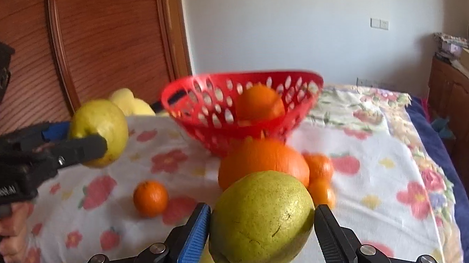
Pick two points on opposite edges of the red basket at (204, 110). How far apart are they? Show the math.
True size ≈ 16.5 cm
Edges: (173, 118), (309, 109)
Size in the image = √((309 − 173)² + (118 − 109)²) = 136 px
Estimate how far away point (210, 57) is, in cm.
212.7
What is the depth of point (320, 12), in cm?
155.9
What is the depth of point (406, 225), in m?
0.197
